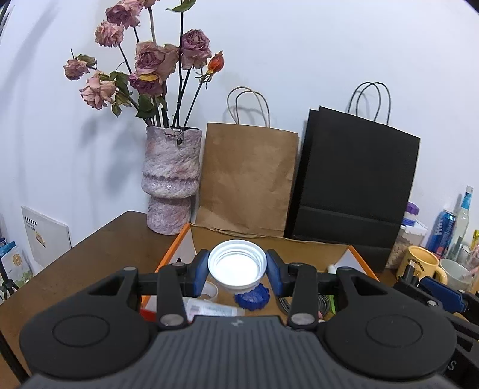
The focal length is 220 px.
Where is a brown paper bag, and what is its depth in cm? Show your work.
Position in the image: (248, 162)
Edges: (203, 154), (294, 167)
Apparent span = √((294 - 203)² + (167 - 154)²) = 92 px
Actual span ≈ 20.4 cm
Depth = focal length · actual span / apparent span = 220 · 20.4 / 92 = 48.8 cm
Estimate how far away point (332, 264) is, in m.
0.42
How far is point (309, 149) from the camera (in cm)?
41.1
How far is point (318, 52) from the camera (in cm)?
42.9
